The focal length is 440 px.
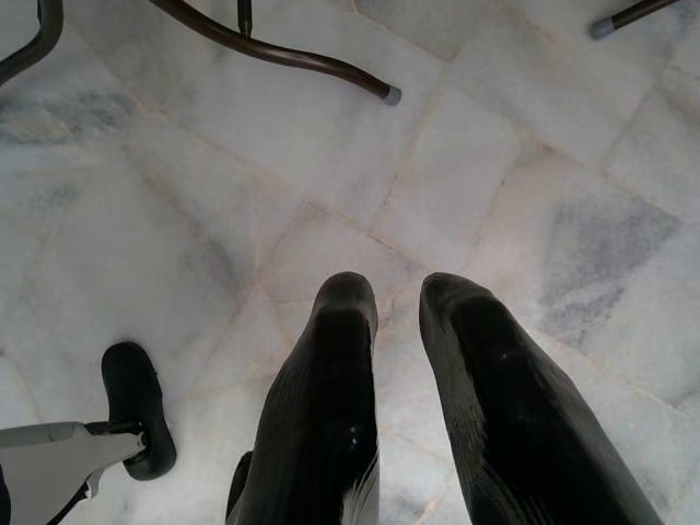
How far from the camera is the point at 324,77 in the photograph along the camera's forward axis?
689mm

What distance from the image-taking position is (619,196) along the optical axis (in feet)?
2.21

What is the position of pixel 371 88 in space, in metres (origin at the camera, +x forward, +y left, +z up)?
(0.634, -0.028, 0.249)

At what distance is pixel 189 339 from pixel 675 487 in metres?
0.74

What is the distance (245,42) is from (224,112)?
0.535 feet

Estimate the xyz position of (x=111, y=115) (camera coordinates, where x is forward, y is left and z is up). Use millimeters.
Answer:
(691, 380, 230)

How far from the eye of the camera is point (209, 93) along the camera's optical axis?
2.269 ft

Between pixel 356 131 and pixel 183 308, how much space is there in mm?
376

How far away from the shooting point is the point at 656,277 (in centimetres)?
66.1

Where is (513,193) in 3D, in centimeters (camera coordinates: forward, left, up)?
(67.4, -24.7, 10.3)

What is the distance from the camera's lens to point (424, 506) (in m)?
0.63

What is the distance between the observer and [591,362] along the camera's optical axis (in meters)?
0.65

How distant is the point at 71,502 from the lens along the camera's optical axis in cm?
42.1

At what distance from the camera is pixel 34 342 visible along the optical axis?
65.9cm

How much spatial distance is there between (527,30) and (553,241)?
34.2 cm

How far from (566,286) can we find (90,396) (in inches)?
28.64

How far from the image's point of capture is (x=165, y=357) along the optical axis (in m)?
0.65

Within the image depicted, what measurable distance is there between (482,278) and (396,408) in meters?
0.23
